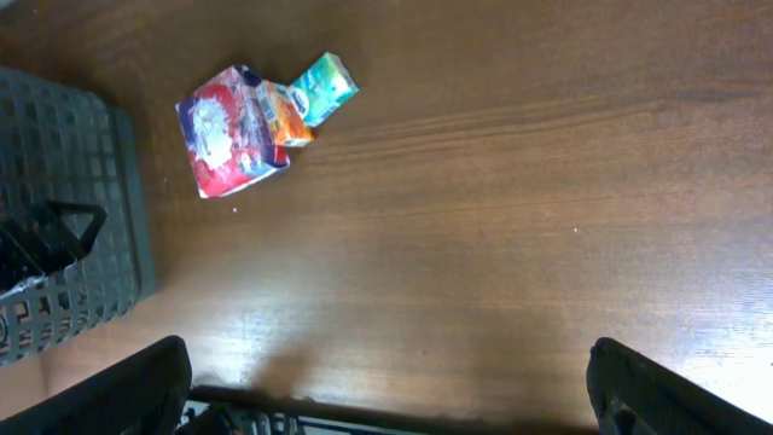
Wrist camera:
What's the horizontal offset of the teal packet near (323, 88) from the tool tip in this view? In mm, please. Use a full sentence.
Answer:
The left/right displacement of the teal packet near (323, 88) relative to the tool tip is 72 mm left.
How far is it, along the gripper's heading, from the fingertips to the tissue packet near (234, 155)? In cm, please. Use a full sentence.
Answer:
Along the gripper's pointing direction, the tissue packet near (234, 155) lies ahead of the fingertips by 40 cm.
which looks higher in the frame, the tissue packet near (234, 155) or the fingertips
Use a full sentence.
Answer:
The tissue packet near (234, 155) is higher in the frame.
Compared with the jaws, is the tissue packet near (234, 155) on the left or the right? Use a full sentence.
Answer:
With the gripper as reference, the tissue packet near (234, 155) sits to the left.
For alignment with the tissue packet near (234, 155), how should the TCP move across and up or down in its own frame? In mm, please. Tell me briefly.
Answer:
It's 185 mm left and 61 mm down.
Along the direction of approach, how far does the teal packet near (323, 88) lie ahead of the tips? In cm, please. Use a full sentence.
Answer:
To be level with the teal packet near (323, 88), the gripper must still advance 40 cm.
